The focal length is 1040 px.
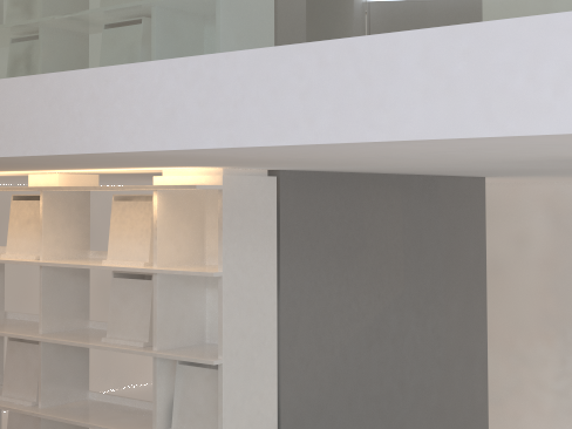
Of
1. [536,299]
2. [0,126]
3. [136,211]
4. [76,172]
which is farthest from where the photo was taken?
[536,299]

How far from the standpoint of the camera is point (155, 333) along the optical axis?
164 inches

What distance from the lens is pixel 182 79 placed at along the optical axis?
2.47 metres

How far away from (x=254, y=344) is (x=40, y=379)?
1.12m

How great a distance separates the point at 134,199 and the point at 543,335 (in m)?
4.05

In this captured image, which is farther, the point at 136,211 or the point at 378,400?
the point at 378,400

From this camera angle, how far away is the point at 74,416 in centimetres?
447

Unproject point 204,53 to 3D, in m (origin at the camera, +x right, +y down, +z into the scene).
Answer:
(-0.20, -0.40, 2.57)

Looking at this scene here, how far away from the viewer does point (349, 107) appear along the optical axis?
219 cm

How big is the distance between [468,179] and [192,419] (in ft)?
7.24

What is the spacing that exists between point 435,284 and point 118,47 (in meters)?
2.93

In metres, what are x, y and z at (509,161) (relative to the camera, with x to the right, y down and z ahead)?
(0.69, -0.17, 3.31)

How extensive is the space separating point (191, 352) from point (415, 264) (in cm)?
145

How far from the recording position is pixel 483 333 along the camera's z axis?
5733 mm

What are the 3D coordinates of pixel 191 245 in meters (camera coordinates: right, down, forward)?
(-0.39, 0.13, 4.33)

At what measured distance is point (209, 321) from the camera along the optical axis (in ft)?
14.4

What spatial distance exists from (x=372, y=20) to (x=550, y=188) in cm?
553

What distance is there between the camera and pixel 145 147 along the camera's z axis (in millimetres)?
2539

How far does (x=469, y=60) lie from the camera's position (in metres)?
2.03

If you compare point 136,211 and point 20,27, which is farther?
point 136,211

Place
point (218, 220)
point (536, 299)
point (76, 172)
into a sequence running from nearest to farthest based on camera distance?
point (218, 220), point (76, 172), point (536, 299)

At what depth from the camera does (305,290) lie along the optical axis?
4394 mm

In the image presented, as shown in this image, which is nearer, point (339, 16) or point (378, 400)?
point (339, 16)
